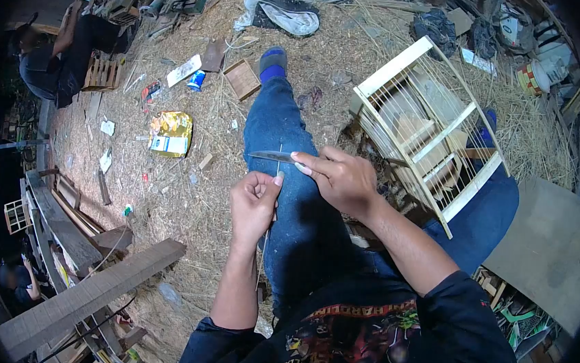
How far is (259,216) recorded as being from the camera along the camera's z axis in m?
0.318

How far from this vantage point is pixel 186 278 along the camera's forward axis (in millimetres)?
947

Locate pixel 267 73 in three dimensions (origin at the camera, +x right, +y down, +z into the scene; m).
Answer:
(-0.080, -0.394, 0.698)

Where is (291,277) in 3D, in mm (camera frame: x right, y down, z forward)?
(4, 193, 397)

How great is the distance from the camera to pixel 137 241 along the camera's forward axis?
0.995m

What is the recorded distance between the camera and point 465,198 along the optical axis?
12.19 inches

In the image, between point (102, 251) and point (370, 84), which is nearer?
point (370, 84)

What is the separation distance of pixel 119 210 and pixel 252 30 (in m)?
1.309

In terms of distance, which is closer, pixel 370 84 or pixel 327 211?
pixel 370 84

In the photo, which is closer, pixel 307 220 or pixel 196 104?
pixel 307 220

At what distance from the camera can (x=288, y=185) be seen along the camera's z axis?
1.185 ft

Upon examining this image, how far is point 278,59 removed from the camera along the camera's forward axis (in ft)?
2.351

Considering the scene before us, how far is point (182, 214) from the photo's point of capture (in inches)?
36.72

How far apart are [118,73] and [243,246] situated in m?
1.566

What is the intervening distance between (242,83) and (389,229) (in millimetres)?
788

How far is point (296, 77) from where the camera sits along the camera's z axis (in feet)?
2.554

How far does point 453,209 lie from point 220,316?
1.615ft

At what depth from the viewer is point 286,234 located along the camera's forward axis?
378mm

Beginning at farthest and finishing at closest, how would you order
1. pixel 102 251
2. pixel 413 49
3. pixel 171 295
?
pixel 171 295 > pixel 102 251 > pixel 413 49

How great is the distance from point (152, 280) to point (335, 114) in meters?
1.403

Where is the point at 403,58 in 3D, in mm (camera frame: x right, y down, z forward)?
(212, -229, 302)

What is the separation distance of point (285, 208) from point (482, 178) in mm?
409

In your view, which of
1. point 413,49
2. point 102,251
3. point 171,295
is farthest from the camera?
point 171,295
